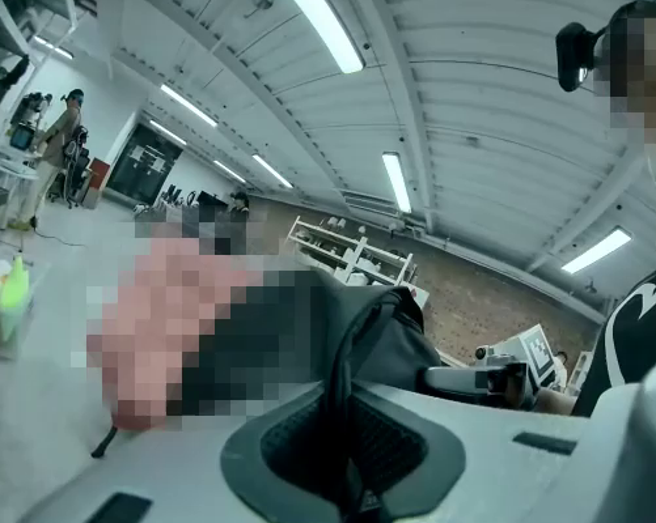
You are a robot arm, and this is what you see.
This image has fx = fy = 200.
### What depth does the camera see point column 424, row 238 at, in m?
roughly 3.75 m

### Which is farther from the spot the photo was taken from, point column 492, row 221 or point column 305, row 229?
point column 305, row 229

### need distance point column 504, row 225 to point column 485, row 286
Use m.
roughly 1.28 m

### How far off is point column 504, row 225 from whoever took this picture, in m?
roughly 2.48 m

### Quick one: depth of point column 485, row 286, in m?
roughly 3.15 m

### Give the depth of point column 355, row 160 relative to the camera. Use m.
roughly 3.26 m

